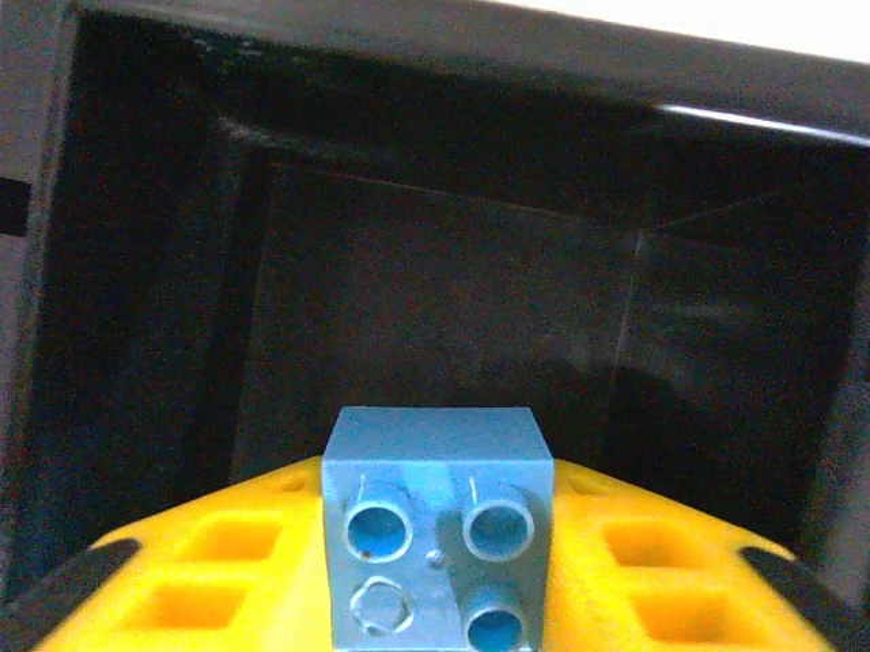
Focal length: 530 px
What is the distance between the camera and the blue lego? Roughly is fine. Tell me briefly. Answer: The camera is 8 centimeters from the blue lego.
